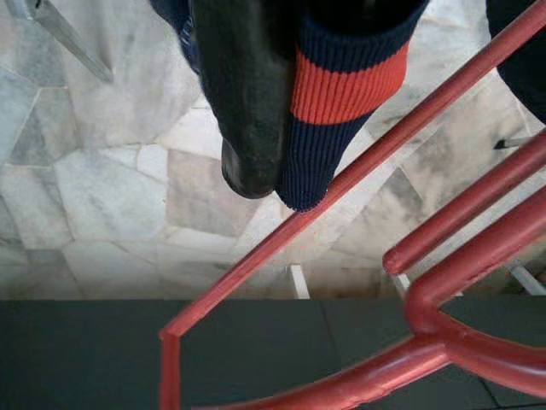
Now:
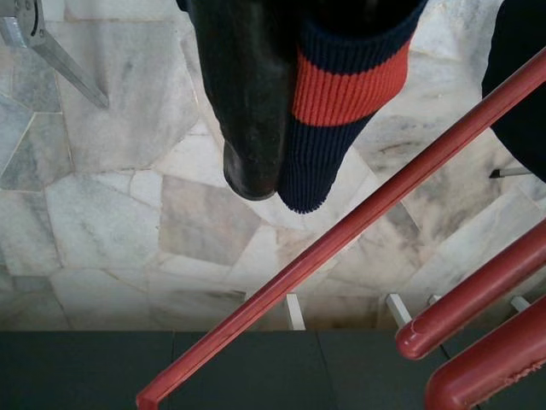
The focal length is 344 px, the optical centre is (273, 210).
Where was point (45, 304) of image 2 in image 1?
[59, 276]
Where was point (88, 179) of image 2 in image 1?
[95, 154]
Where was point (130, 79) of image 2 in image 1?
[133, 51]
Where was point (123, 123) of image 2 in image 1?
[127, 97]
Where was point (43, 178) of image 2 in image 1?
[52, 153]
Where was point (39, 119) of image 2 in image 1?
[45, 94]
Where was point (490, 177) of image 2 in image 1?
[495, 148]
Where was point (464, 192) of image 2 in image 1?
[468, 163]
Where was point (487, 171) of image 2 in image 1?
[492, 141]
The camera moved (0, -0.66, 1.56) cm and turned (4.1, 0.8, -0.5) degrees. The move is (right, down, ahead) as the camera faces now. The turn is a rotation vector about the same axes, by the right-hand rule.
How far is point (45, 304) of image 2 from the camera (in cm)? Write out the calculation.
In image 1: (59, 276)
Lens distortion: small
With the camera's turn undone = (59, 276) rotated by (-4.1, -0.8, 0.5) degrees = (48, 301)
Shift in x = 48 - 45 = 3 px, too small to triangulate
Depth by eye ≈ 98.9 cm
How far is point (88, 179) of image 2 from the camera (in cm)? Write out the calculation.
In image 1: (95, 154)
Lens distortion: small
With the camera's turn undone = (95, 154) rotated by (-4.1, -0.8, 0.5) degrees = (91, 177)
Shift in x = 91 - 88 = 3 px, too small to triangulate
Depth by eye ≈ 80.2 cm
